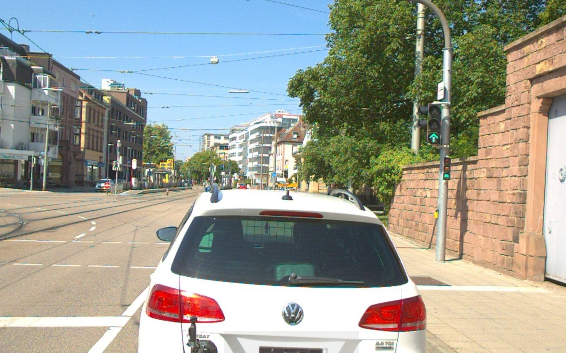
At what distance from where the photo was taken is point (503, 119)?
1320 centimetres

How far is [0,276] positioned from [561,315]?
25.6 feet

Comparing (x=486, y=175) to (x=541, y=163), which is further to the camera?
(x=486, y=175)

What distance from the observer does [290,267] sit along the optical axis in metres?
3.73

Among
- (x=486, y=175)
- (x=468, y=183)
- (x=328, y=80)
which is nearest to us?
(x=486, y=175)

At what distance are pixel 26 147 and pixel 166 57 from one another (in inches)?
1413

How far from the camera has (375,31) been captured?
77.8 feet

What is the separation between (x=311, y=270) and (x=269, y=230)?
0.35 m

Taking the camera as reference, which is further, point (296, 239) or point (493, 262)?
point (493, 262)

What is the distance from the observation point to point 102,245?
51.6ft

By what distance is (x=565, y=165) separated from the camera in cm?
1106

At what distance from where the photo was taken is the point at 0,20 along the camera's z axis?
58.9 ft

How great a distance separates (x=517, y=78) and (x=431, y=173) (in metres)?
5.96

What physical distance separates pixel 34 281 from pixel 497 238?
27.1ft

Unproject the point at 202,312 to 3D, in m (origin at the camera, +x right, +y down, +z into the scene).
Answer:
(-0.44, 0.70, 3.77)

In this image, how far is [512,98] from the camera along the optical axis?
12680mm

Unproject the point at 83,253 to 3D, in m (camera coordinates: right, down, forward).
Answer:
(-4.01, 1.47, 13.93)

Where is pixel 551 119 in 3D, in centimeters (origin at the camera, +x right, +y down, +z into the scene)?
(445, -90, 1177)

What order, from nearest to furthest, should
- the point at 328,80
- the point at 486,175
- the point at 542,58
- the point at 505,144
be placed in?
the point at 542,58, the point at 505,144, the point at 486,175, the point at 328,80

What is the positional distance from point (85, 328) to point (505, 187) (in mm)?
8505

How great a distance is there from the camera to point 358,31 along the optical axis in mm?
27818

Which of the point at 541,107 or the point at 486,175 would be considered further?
the point at 486,175

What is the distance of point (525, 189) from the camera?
11.9 meters
